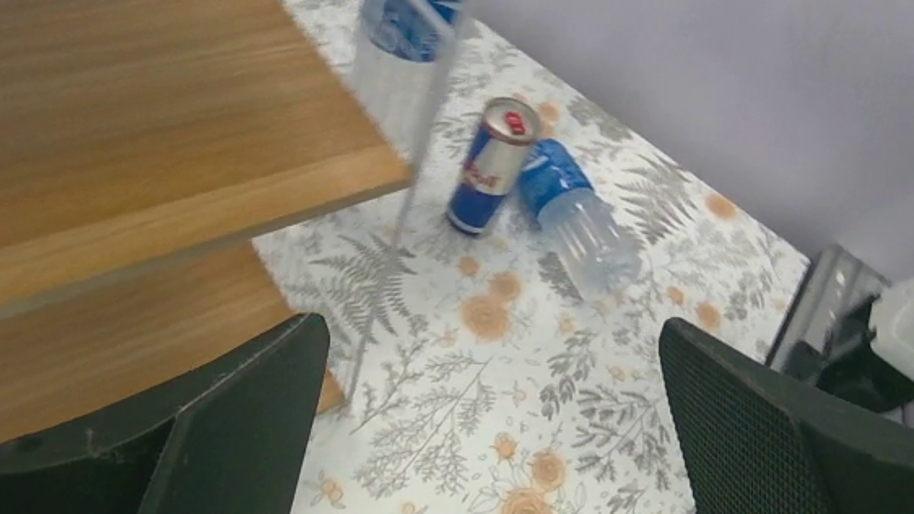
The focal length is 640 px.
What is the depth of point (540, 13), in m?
0.850
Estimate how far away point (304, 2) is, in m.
0.770
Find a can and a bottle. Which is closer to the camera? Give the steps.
Can: pixel (509, 127), depth ≈ 52.7 cm
Bottle: pixel (599, 254), depth ≈ 59.6 cm
Depths: 52.7 < 59.6
Answer: can
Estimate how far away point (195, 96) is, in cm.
28.0
